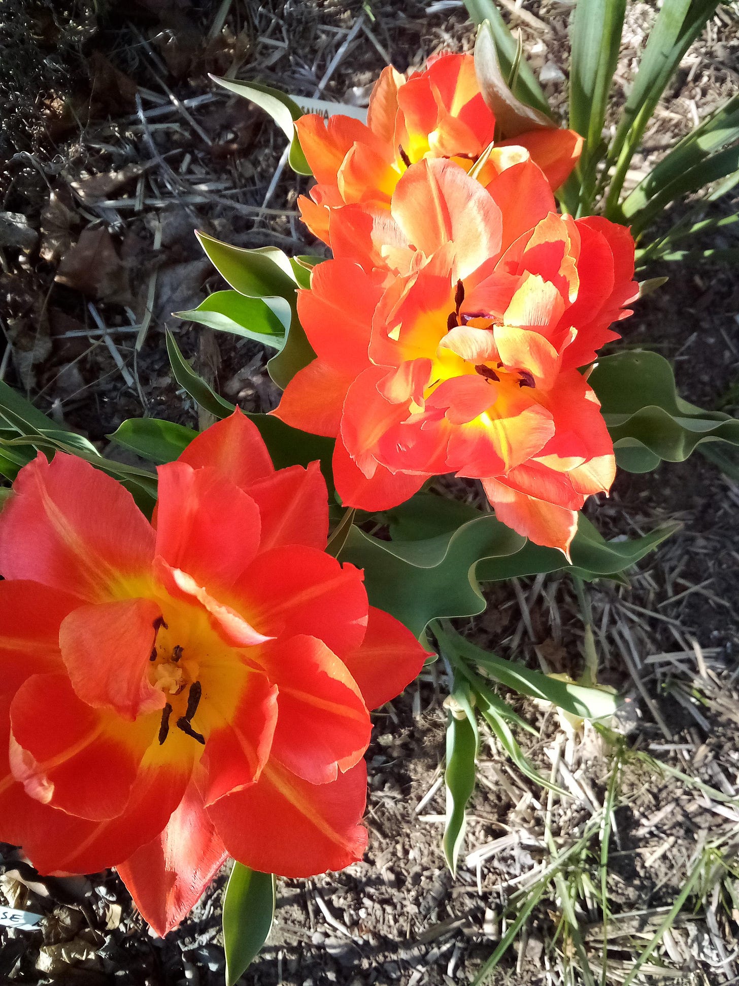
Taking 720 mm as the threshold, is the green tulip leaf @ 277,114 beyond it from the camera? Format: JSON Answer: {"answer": false}
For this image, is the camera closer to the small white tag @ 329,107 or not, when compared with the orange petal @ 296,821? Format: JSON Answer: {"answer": false}
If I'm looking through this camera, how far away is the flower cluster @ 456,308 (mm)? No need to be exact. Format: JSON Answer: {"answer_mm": 273}
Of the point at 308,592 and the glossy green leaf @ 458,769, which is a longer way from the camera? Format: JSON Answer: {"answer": "glossy green leaf @ 458,769"}
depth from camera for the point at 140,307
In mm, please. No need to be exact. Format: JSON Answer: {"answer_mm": 469}
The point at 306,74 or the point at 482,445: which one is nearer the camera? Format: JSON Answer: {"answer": "point at 482,445"}
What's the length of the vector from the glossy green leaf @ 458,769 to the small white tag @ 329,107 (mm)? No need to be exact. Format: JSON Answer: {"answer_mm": 304}
